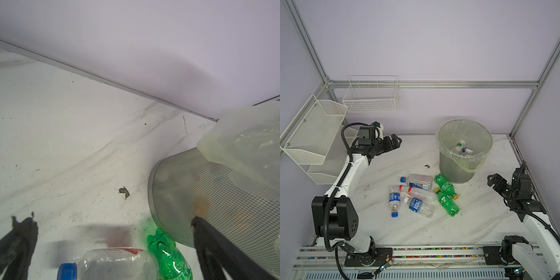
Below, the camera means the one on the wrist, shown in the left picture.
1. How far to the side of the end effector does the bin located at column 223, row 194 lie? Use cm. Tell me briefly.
Should be 18 cm to the right.
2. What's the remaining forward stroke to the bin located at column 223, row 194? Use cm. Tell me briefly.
13 cm.
